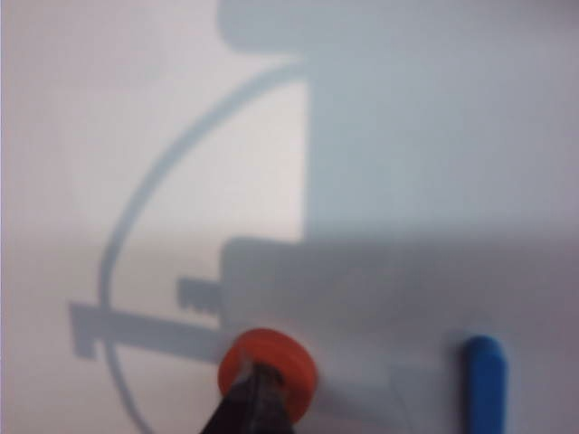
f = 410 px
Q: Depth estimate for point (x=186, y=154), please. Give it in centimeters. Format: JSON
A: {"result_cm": 9.9}
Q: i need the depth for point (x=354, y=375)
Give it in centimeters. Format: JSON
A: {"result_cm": 10.3}
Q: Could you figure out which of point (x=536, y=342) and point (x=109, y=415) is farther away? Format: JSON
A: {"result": "point (x=109, y=415)"}
